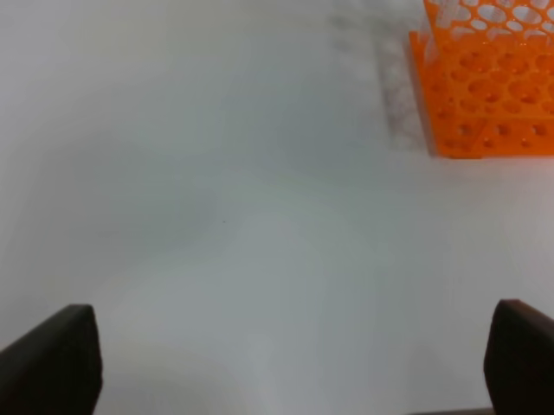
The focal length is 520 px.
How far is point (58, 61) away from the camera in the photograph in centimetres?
47.0

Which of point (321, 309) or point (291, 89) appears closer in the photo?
point (321, 309)

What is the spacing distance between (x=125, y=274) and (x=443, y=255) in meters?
0.219

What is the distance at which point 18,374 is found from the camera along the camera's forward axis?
0.300 feet

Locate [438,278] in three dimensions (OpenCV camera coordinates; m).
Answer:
(0.107, 0.048, 0.362)

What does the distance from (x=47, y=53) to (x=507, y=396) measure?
0.487 metres

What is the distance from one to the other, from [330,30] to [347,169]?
0.184 m

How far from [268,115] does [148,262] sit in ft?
0.553

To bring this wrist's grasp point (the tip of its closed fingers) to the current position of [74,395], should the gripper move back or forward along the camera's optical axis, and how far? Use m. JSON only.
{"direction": "back", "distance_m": 0.032}

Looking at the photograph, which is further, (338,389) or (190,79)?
(190,79)

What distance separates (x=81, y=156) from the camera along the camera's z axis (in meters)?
0.405

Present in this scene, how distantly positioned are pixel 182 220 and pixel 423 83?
0.251 metres

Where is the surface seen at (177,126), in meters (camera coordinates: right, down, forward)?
(-0.086, -0.068, 0.432)

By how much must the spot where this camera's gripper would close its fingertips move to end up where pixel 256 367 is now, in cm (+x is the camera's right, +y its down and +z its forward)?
(-1.9, 6.6, 19.3)

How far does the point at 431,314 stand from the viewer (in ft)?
1.134

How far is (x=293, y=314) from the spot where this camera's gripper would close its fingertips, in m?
0.219

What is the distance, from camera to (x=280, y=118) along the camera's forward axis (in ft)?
1.467

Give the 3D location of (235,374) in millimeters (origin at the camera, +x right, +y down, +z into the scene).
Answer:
(-28, 99, 314)

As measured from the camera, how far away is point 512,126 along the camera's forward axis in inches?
16.60

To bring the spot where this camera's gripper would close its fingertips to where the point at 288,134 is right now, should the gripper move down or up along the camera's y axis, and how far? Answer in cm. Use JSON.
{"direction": "up", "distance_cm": 9.2}

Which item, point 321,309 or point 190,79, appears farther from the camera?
point 190,79

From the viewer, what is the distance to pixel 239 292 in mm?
346

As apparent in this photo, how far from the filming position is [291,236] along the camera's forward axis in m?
0.375

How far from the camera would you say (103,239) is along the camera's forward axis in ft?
1.191

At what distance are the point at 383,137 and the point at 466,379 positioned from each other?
342 mm
